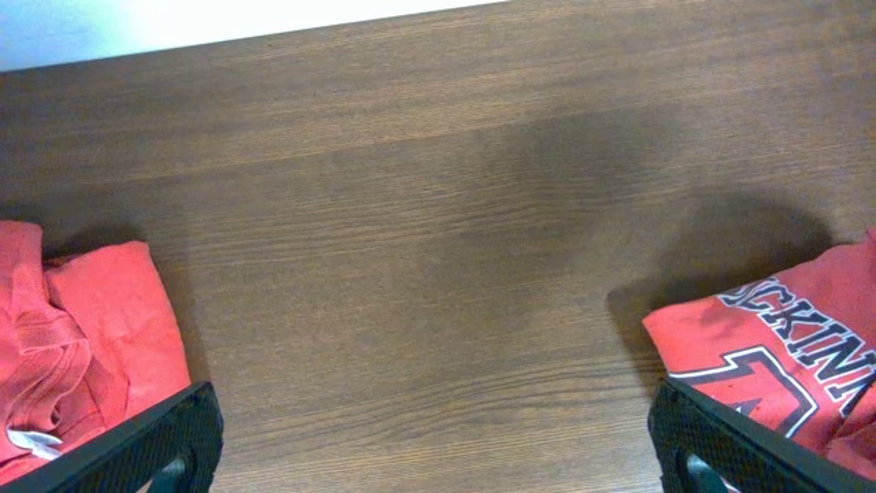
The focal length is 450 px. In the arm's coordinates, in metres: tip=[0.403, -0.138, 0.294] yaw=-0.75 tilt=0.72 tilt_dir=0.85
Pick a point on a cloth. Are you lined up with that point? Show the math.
Cloth: at (92, 356)
Going straight down, the gripper lands at: (445, 377)
Offset right in the picture ≈ -0.295 m
Offset up in the picture ≈ 0.013 m
Picture right, in the arm's axes = (cos(yaw), sin(yaw)) = (cos(-0.75), sin(-0.75)) = (0.732, -0.682)
Picture up, in the arm's axes = (-sin(yaw), cos(yaw)) = (0.682, 0.732)
Move = offset right × picture right + offset up × picture up = -0.295 × (0.732, -0.682) + 0.013 × (0.682, 0.732) = (-0.207, 0.211) m
Target = tip + move = (0.403, -0.138) + (-0.207, 0.211) = (0.196, 0.073) m
Length of the move = √((-0.207)² + 0.211²) = 0.296 m
Lined up (within 0.02 m)? 0.296 ≥ 0.02, so no
